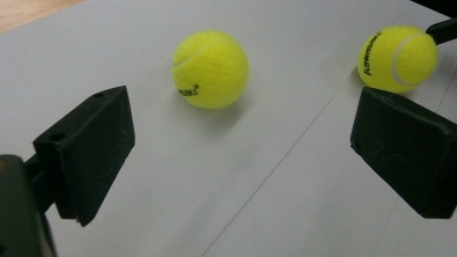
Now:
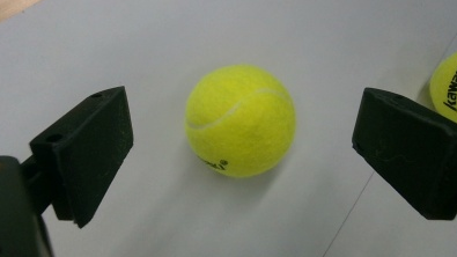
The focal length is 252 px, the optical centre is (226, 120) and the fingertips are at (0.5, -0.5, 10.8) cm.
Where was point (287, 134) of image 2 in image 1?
[239, 69]
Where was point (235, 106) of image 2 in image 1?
[203, 46]
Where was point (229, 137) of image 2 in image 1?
[199, 65]
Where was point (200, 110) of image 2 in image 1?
[182, 52]
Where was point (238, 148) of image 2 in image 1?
[205, 73]
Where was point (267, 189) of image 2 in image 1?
[232, 126]
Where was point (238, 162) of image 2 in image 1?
[206, 85]
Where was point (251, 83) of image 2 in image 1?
[215, 35]
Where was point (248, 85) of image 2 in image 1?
[212, 36]
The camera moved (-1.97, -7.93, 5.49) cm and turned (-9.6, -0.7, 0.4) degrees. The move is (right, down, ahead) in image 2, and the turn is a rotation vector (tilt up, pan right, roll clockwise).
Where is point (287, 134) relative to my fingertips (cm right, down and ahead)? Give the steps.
Match in image 1: (239, 69)
Lens distortion: small
With the camera's turn undone = (239, 69) rotated by (9.6, 0.7, -0.4) degrees = (242, 23)
Disparity in y = 23 - 134 = -111 px
Pixels from centre = 23 - 120 = -97 px
Depth = (focal length * move down - pixels from centre * move ahead) / disparity = (252 * (-7.93) - (-97) * 5.49) / (-111) = (-1998.36 - (-532.53)) / (-111) = -1465.83 / (-111) = 13.2 cm
Right of the camera = (x - centre x) * depth / focal length = (287 - 226) * 13.2 / 252 = 3.2 cm
Down from the camera = (y - centre y) * depth / focal length = (134 - 120) * 13.2 / 252 = 0.7 cm
From the fingertips = (right, down, depth) - fingertips = (3.2, 0.7, 13.2) - (0.5, -0.5, 10.8) = (2.7, 1.2, 2.4) cm
If I closed now, would that point be between the fingertips? no
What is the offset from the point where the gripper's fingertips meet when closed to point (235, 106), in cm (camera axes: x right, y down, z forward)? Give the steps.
Match in image 1: (203, 46)
Lens distortion: small
With the camera's turn undone = (203, 46) rotated by (9.6, 0.7, -0.4) degrees = (204, -2)
Disparity in y = -2 - 106 = -108 px
Pixels from centre = -2 - 120 = -122 px
Depth = (focal length * move down - pixels from centre * move ahead) / disparity = (252 * (-7.93) - (-122) * 5.49) / (-108) = (-1998.36 - (-669.78)) / (-108) = -1328.58 / (-108) = 12.3 cm
Right of the camera = (x - centre x) * depth / focal length = (235 - 226) * 12.3 / 252 = 0.4 cm
Down from the camera = (y - centre y) * depth / focal length = (106 - 120) * 12.3 / 252 = -0.7 cm
From the fingertips = (right, down, depth) - fingertips = (0.4, -0.7, 12.3) - (0.5, -0.5, 10.8) = (-0.1, -0.2, 1.5) cm
If I closed now, would that point be between the fingertips? no
